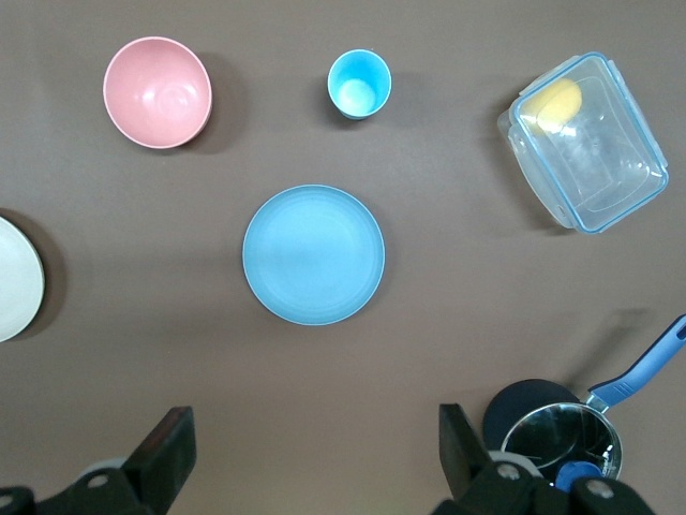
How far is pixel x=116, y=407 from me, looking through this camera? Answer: 63.3 cm
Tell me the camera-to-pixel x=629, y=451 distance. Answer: 65.1 cm
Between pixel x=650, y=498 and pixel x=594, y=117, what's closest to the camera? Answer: pixel x=594, y=117
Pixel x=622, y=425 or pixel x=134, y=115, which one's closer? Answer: pixel x=134, y=115
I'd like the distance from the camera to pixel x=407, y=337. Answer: 62.5 cm
